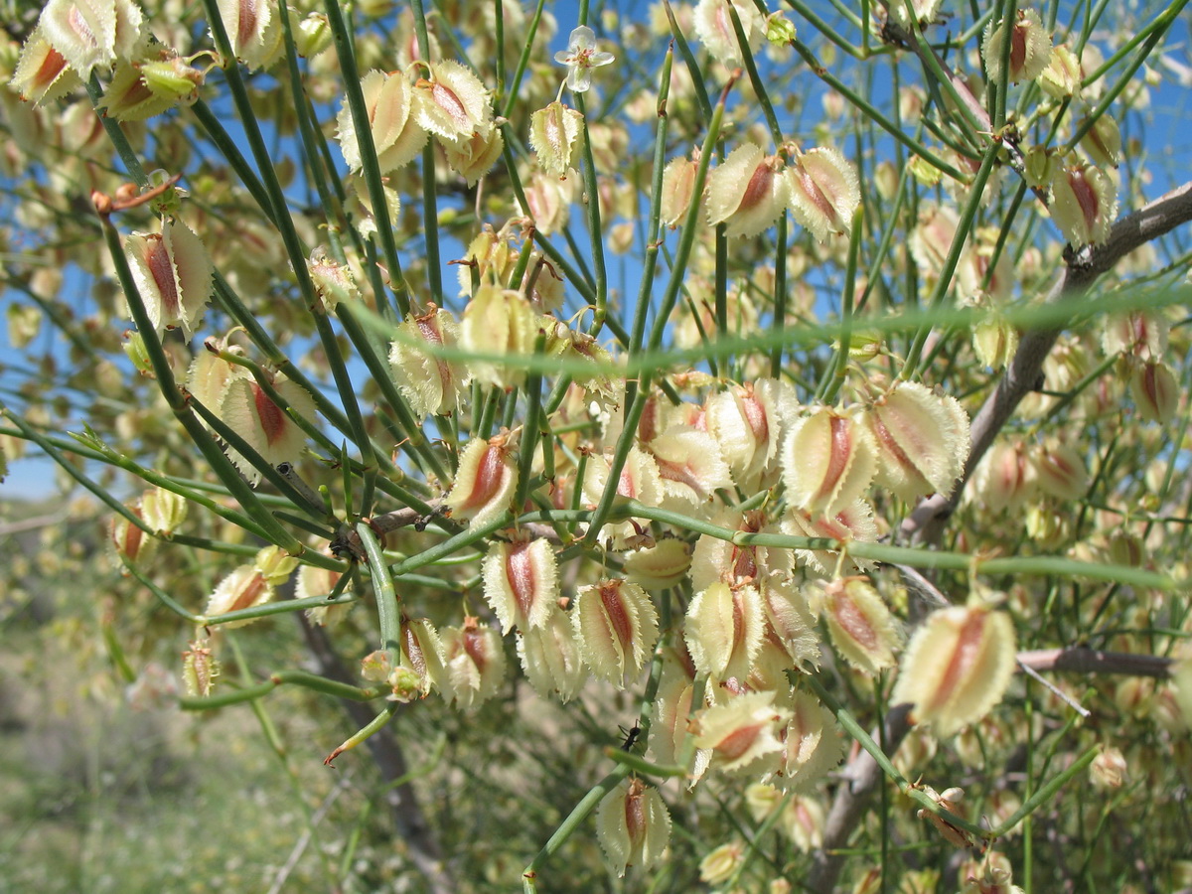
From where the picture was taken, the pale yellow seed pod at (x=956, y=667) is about 0.119 m away.
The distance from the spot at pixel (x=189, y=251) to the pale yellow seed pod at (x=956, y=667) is 0.120 m.
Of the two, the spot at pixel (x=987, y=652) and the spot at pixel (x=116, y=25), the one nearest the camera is the spot at pixel (x=987, y=652).
